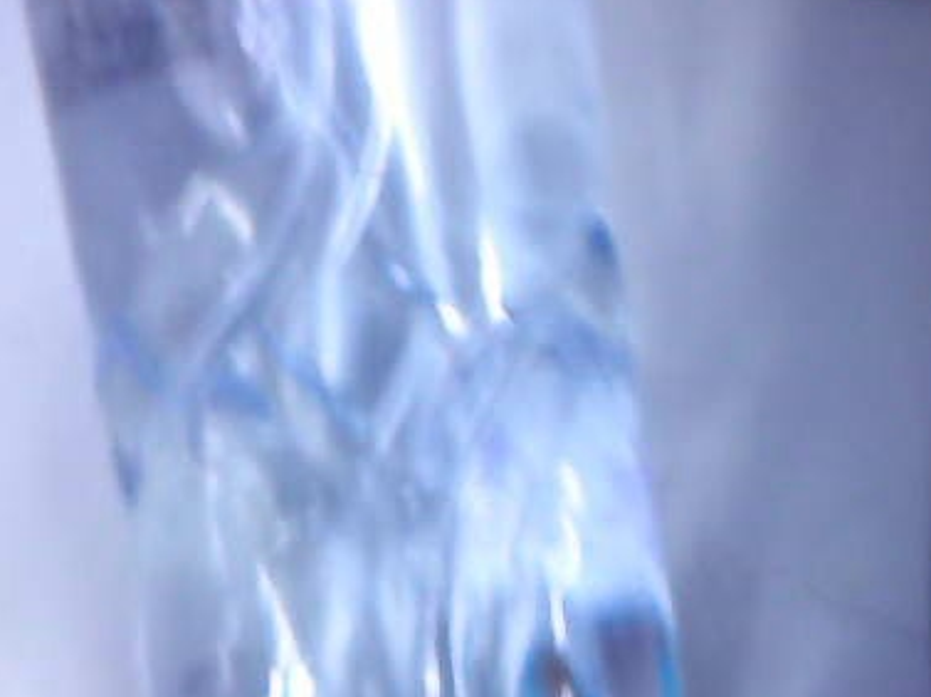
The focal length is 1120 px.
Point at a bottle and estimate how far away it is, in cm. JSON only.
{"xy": [319, 65], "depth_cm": 15.1}
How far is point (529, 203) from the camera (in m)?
0.159
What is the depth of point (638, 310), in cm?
16.3
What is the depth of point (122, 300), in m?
0.146
